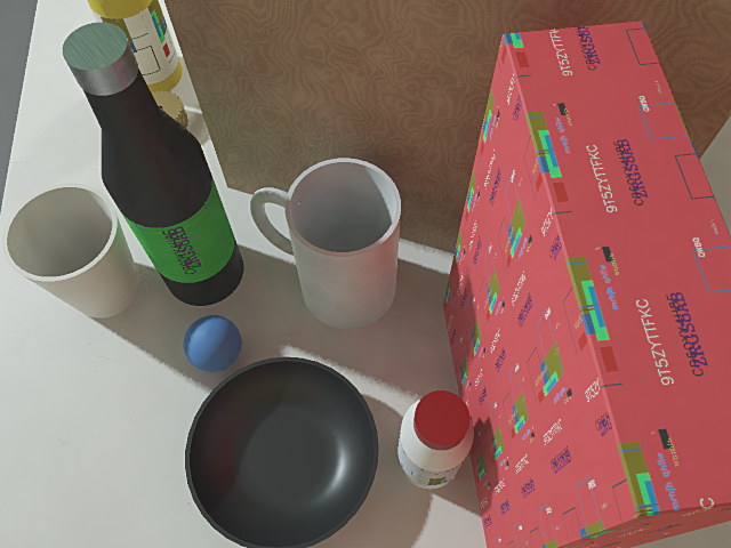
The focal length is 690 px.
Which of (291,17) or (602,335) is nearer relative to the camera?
(602,335)

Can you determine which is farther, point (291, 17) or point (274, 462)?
point (274, 462)

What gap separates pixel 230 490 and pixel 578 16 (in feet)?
1.125

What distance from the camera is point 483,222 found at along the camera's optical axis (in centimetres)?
34.2

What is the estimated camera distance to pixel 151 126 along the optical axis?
0.358m

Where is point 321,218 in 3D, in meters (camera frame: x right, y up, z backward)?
(-0.031, 0.039, -0.482)

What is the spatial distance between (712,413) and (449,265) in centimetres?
32.8

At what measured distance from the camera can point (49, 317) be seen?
20.03 inches

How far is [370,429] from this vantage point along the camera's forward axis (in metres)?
0.443

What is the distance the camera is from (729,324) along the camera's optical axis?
0.705ft

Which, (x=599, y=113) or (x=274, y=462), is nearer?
(x=599, y=113)

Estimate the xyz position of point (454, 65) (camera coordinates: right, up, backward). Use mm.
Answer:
(46, 109, -358)

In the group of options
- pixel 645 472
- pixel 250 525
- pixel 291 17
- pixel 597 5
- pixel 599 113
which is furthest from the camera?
pixel 250 525

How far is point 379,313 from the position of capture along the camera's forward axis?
49.7 cm

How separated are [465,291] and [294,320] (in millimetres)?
148

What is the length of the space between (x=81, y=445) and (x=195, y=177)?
21.0 cm

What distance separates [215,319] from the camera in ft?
1.537

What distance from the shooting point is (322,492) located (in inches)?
17.56

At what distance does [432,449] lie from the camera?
1.236ft

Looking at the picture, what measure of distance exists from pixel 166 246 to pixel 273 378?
116mm

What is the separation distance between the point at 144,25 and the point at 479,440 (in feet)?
1.318

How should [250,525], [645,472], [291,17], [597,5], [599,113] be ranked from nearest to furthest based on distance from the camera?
1. [645,472]
2. [599,113]
3. [597,5]
4. [291,17]
5. [250,525]

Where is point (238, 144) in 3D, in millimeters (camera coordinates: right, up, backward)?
(-92, 94, -496)
